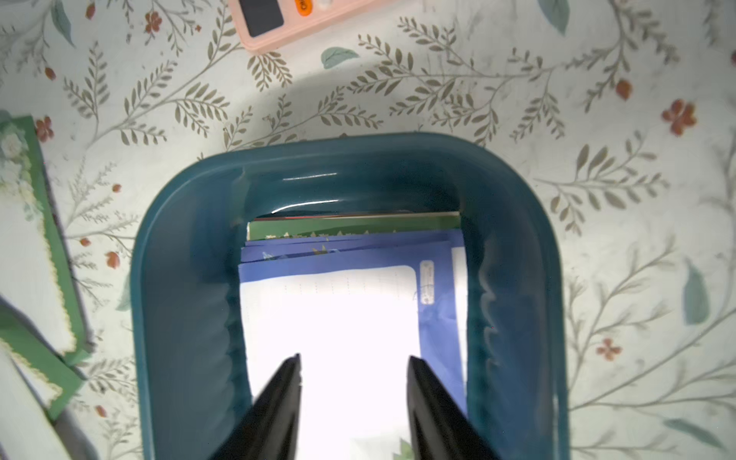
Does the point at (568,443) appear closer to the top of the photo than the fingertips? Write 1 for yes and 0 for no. 0
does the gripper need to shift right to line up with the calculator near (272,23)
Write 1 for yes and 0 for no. 0
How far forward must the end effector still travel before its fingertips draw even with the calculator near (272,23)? 11.7 centimeters
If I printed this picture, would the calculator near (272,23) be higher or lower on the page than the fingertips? higher
